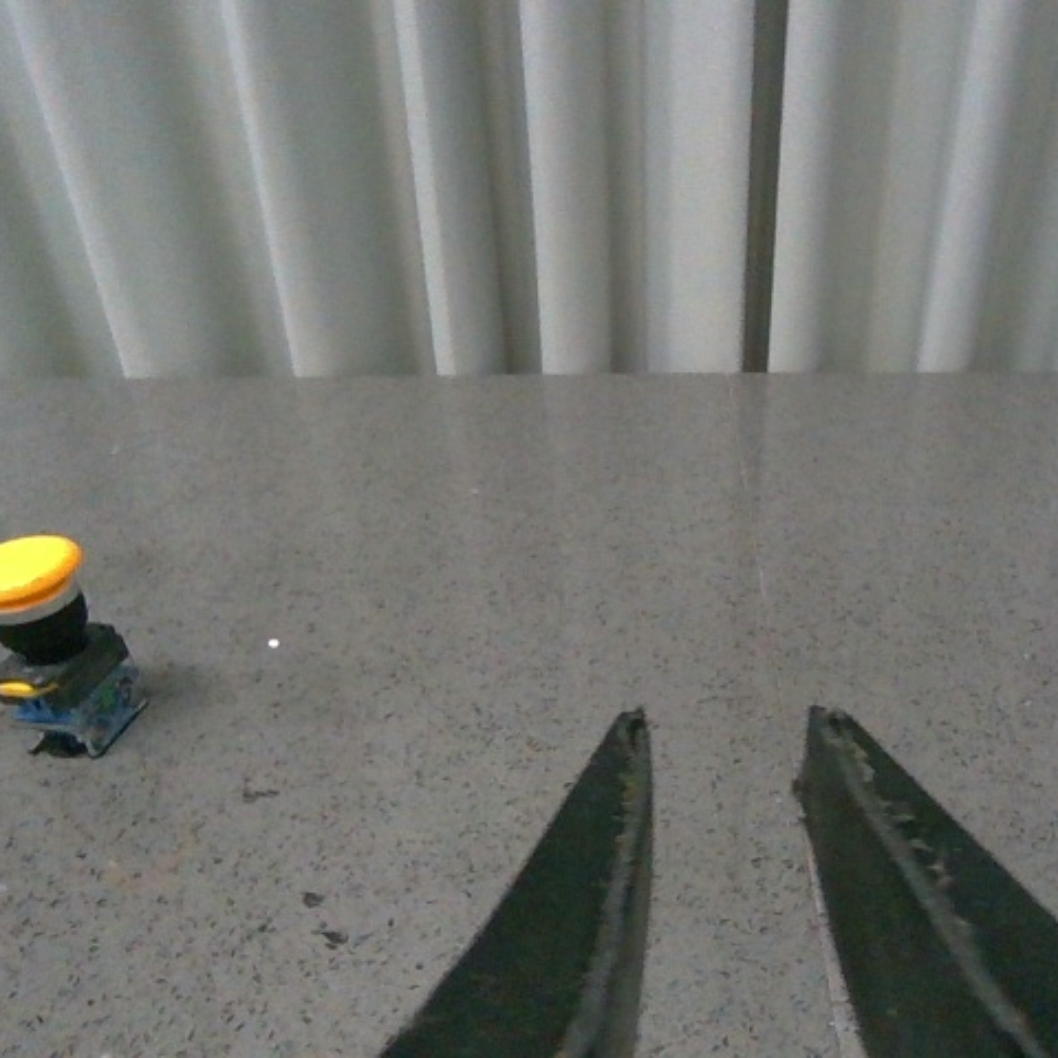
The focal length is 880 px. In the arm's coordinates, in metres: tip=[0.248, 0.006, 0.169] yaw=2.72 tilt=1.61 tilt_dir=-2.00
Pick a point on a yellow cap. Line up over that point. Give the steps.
Yellow cap: at (16, 574)
Where the gripper would land: below the image
Error right in the image: about -0.212 m
Error up in the image: about 0.169 m
Image right, in the arm's axes = (cos(yaw), sin(yaw)) = (cos(2.72), sin(2.72)) = (-0.912, 0.409)
Image up, in the arm's axes = (-sin(yaw), cos(yaw)) = (-0.409, -0.912)
Move = error right * image right + error up * image up = -0.212 * (-0.912, 0.409) + 0.169 * (-0.409, -0.912) = (0.124, -0.241) m
Goal = tip + move = (0.248, 0.006) + (0.124, -0.241) = (0.372, -0.235) m
Length of the move = sqrt(0.124^2 + (-0.241)^2) = 0.271 m
Lined up before moving (within 0.02 m)? 0.271 >= 0.02, so no
